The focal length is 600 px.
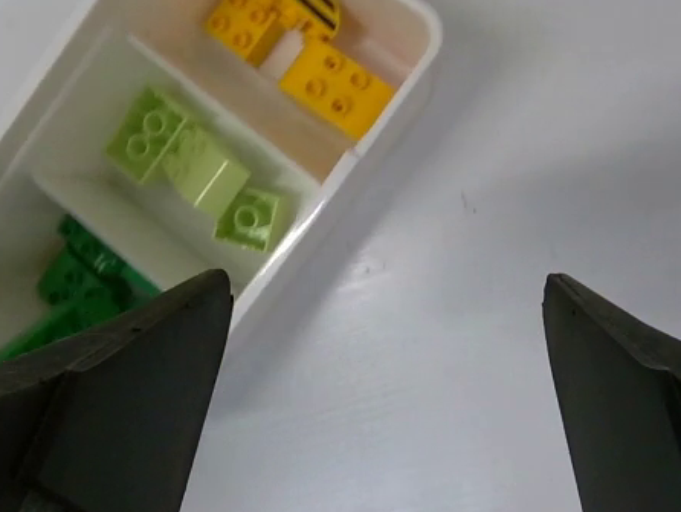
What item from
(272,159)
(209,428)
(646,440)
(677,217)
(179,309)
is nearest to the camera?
(646,440)

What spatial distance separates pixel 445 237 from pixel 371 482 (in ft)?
0.482

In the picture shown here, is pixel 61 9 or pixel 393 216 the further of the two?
pixel 61 9

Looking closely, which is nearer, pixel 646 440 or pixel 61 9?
pixel 646 440

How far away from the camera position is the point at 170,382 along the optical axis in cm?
12.1

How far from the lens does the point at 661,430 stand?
0.256ft

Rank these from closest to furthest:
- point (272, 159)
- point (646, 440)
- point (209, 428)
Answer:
point (646, 440) < point (272, 159) < point (209, 428)

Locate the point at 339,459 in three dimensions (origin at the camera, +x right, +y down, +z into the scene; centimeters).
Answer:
(0.0, 11.7, 35.7)

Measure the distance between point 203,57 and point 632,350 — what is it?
30.7 centimetres

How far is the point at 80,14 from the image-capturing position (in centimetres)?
26.9

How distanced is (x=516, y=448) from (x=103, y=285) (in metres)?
0.248

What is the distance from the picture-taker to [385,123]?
0.244 metres

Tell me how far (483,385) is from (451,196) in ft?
0.351

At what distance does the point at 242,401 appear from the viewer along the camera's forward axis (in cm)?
36.8

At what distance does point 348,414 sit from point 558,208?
0.167m

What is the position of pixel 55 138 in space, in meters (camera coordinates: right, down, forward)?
(-0.141, -0.059, 0.310)

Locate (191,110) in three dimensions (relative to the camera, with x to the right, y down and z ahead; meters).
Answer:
(-0.085, -0.084, 0.352)

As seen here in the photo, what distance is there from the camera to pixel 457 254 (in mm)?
330

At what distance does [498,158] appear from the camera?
320 mm

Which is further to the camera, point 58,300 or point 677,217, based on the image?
point 58,300

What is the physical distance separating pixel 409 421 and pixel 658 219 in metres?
0.177

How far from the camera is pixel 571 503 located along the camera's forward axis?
0.328 metres

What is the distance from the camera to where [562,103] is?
309 millimetres
